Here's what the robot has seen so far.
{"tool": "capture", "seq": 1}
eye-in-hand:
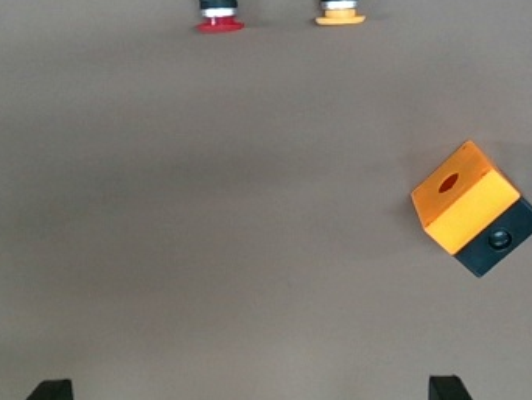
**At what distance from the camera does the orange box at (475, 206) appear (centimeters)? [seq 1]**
Estimated at 46.5 centimetres.

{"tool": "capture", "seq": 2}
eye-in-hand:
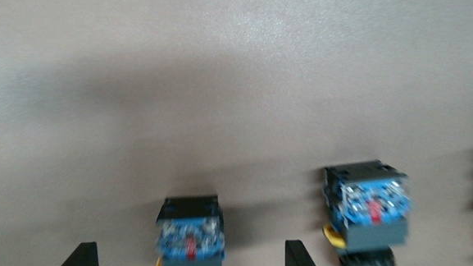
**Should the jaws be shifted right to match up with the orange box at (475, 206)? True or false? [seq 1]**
true

